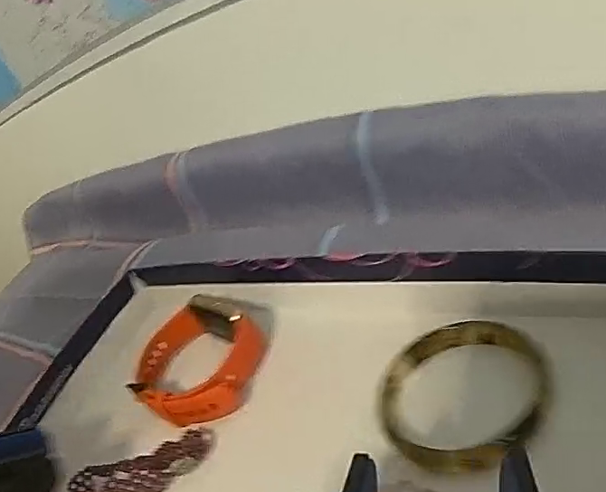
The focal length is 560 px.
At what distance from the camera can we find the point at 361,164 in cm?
32.6

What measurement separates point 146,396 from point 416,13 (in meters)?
0.23

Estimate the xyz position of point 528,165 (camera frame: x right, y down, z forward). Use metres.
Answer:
(0.113, -0.044, 0.266)

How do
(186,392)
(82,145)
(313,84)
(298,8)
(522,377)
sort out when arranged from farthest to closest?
1. (82,145)
2. (313,84)
3. (298,8)
4. (186,392)
5. (522,377)

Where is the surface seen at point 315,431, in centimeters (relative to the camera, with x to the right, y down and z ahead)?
(0.3, 7.0, 20.1)

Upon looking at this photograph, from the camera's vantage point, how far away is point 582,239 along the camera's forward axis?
0.810ft

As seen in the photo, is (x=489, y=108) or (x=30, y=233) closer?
(x=489, y=108)

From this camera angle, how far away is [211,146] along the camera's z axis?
40.8 cm

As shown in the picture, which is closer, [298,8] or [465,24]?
[465,24]

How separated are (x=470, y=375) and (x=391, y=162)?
15.7cm

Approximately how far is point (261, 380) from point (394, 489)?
0.09 metres

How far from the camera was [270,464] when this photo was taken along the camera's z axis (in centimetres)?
19.8

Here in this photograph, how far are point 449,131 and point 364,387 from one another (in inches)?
5.96

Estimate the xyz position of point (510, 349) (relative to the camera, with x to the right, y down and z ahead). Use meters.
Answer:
(0.075, 0.037, 0.188)

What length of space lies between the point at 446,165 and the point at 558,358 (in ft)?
0.47

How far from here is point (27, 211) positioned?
60.7 centimetres

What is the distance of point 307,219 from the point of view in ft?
1.21

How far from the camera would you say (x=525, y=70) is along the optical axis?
0.859 ft

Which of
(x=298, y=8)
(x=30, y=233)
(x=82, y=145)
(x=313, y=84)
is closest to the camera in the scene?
(x=298, y=8)

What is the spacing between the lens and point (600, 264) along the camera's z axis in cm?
17.2

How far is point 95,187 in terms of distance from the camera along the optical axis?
0.51 meters

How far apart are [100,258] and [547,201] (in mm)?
338

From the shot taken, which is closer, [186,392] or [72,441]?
[186,392]
